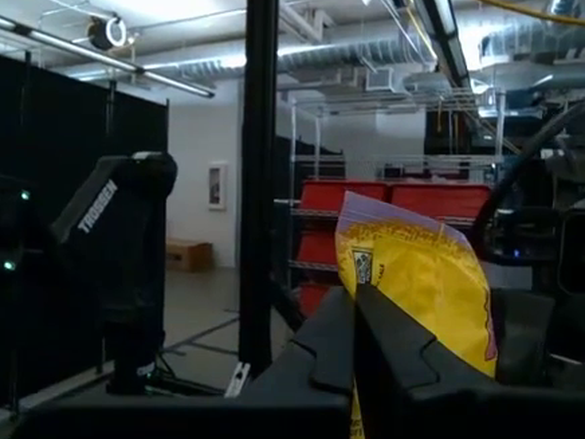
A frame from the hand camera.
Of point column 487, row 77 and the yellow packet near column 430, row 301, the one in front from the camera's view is the yellow packet near column 430, row 301.
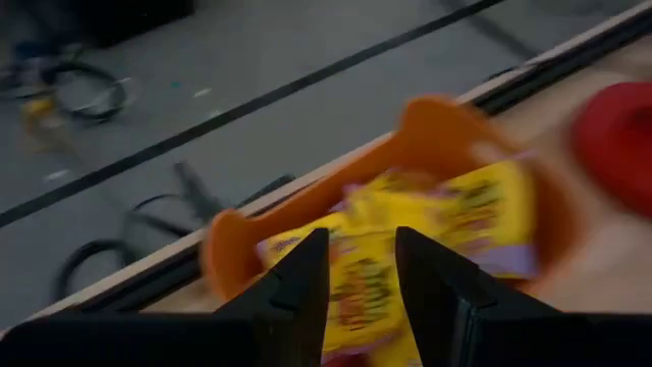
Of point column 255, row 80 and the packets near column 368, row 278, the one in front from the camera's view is the packets near column 368, row 278.
